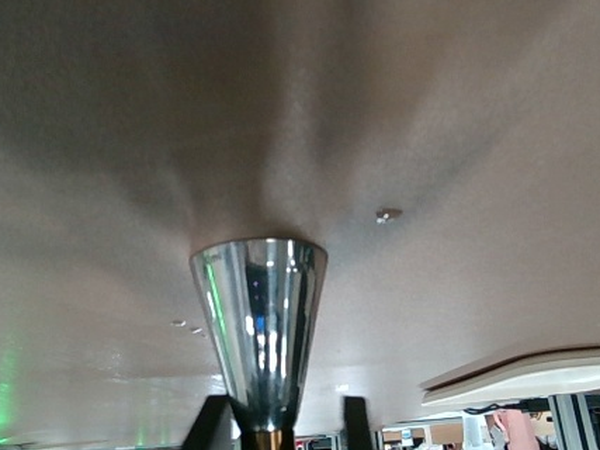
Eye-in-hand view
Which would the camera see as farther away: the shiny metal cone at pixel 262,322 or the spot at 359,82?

The shiny metal cone at pixel 262,322.

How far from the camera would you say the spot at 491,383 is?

Around 44.6 cm.

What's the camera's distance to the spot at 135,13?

Around 7.2 cm.

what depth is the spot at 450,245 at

Around 16.0 cm.

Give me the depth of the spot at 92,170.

Around 10.7 cm.

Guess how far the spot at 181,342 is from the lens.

Around 26.3 cm.

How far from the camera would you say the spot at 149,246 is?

Around 14.5 cm.

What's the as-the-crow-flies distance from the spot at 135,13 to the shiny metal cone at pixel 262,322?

Around 9.1 cm.

